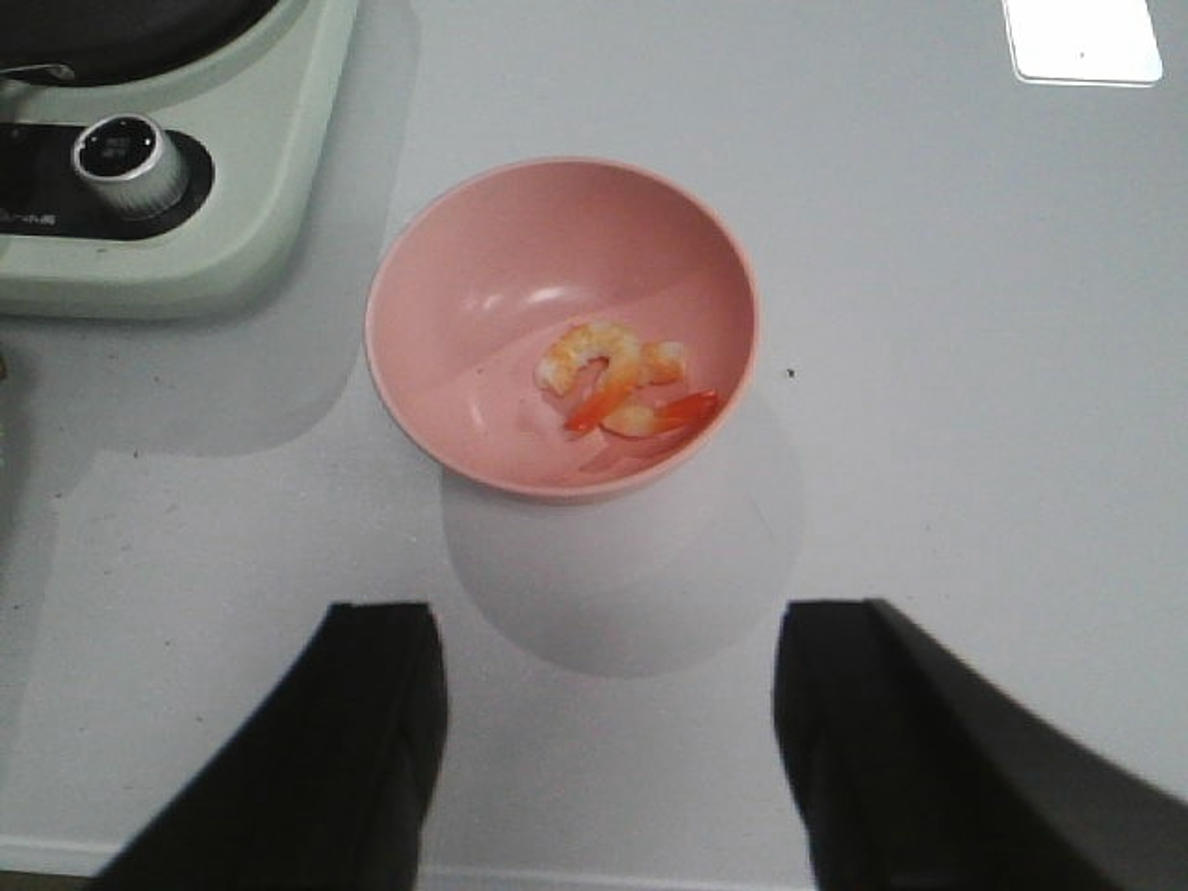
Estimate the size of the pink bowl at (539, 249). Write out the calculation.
Physical span ≈ 13.2 cm
Edges: (366, 329), (756, 329)
Apparent span = 756 − 366 = 390 px
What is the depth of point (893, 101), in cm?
42.8
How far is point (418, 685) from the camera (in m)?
0.10
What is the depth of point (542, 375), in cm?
35.2
